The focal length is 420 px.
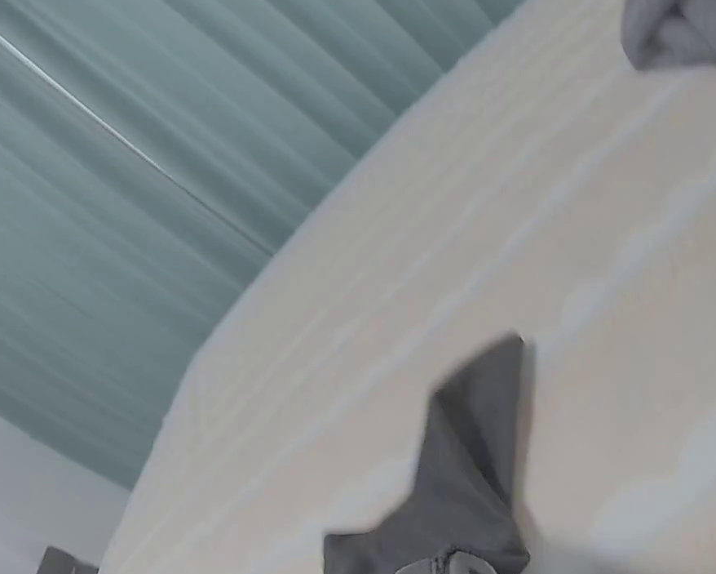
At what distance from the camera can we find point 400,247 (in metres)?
0.34

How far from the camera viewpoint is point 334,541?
14.6 cm

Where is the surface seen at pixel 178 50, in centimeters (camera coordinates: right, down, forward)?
(-54.1, -69.6, 115.3)

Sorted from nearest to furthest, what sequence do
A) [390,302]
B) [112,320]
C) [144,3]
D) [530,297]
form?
1. [530,297]
2. [390,302]
3. [144,3]
4. [112,320]

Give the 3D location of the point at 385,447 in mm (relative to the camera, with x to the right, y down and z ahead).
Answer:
(11, 74, 186)

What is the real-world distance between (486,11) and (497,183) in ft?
3.70

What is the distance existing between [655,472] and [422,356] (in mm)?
134

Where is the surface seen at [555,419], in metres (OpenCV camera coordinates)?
(0.062, 0.041, 0.120)

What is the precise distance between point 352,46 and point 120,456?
2.08 metres

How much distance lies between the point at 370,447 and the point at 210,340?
3.340 feet

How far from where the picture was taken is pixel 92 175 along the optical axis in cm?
131.3

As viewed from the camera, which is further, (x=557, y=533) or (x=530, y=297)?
(x=530, y=297)

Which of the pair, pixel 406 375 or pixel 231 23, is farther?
pixel 231 23

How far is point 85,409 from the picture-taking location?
70.63 inches

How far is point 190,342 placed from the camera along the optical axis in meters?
1.61

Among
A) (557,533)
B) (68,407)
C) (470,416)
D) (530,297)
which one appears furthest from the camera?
(68,407)

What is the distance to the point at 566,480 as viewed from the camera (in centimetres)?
10.3

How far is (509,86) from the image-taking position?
41.5 centimetres

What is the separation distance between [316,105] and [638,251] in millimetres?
1235

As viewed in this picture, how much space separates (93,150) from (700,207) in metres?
1.58

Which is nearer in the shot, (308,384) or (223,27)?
(308,384)

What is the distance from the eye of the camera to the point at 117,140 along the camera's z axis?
1.27m

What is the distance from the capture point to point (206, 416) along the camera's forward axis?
573mm
